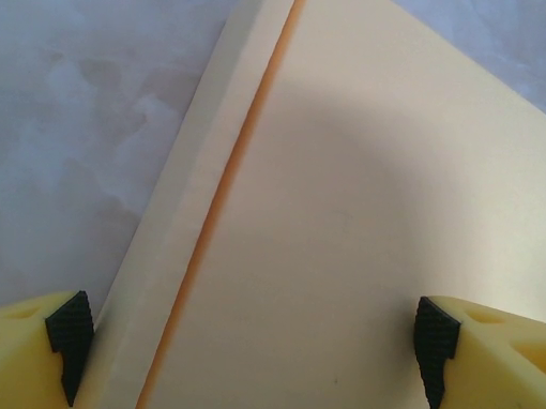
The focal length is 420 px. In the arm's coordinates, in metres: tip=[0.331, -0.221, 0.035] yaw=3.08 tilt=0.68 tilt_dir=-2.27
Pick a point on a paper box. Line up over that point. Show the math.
Paper box: pixel (363, 223)
Spot straight below the gripper: (252, 315)
Offset right in the image ≈ 0.020 m
Offset up in the image ≈ 0.021 m
Image right, in the arm's axes = (cos(yaw), sin(yaw)) = (cos(3.08), sin(3.08)) = (-0.998, 0.062)
Image up, in the arm's axes = (-sin(yaw), cos(yaw)) = (-0.062, -0.998)
Move = offset right * image right + offset up * image up = 0.020 * (-0.998, 0.062) + 0.021 * (-0.062, -0.998) = (-0.021, -0.020) m
Goal = tip + move = (0.331, -0.221) + (-0.021, -0.020) = (0.310, -0.241) m
Length of the move = sqrt((-0.021)^2 + (-0.020)^2) = 0.029 m
Lined up to begin with (within 0.02 m)? 0.029 >= 0.02, so no
